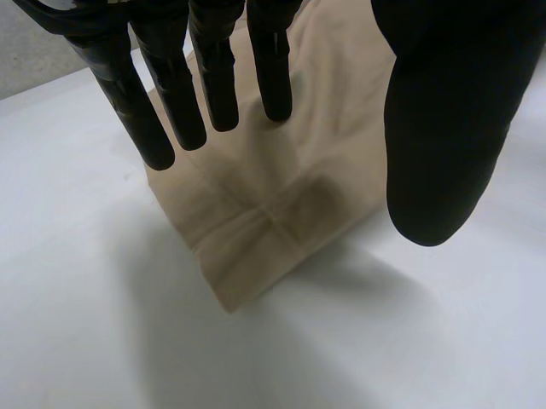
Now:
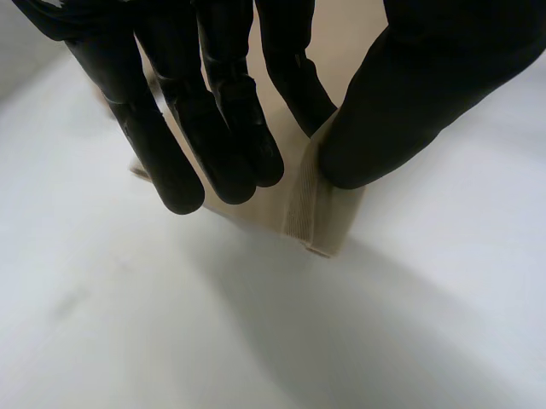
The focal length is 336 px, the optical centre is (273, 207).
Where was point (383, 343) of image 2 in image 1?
out of view
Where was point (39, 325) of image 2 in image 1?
out of view
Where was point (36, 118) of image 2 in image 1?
out of view
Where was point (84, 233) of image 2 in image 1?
out of view
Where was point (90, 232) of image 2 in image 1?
out of view
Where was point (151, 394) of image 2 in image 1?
out of view
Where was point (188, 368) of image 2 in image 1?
out of view
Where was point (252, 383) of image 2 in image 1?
out of view
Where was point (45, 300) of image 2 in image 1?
out of view
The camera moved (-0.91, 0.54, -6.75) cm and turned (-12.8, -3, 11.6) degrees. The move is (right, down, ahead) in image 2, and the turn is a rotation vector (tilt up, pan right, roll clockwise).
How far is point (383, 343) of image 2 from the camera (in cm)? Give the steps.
Same point in image 1: out of view, so can't triangulate
Depth by eye ≈ 18.3 cm
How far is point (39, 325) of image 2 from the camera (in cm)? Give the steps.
Same point in image 1: out of view, so can't triangulate
Depth by eye ≈ 23.8 cm
